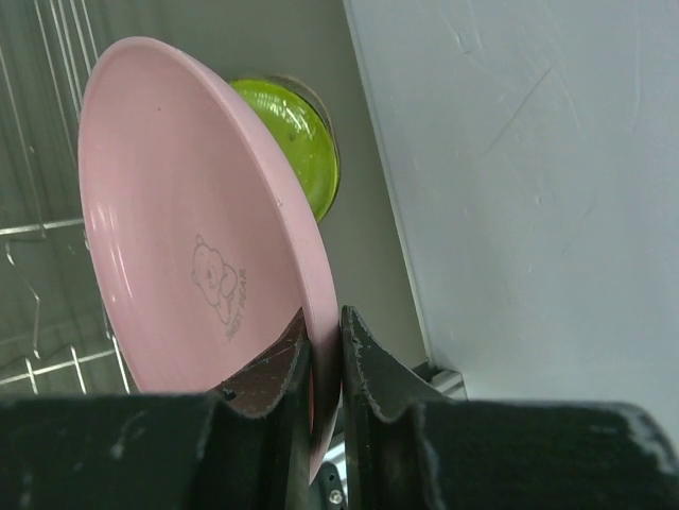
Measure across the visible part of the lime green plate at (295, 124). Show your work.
Real size ≈ 12.8 cm
Opposite edges: (263, 80), (334, 193)
Size in pixels = √((334 - 263)² + (193 - 80)²) = 133 px
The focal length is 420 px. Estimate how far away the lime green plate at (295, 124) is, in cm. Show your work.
Depth = focal length · real size / size in pixels = 420 · 12.8 / 133 = 40.4 cm
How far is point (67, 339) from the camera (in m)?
0.344
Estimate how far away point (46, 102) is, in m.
0.341
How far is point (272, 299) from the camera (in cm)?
17.0
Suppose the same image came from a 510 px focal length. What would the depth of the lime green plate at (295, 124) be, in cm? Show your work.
Depth = focal length · real size / size in pixels = 510 · 12.8 / 133 = 49.1 cm
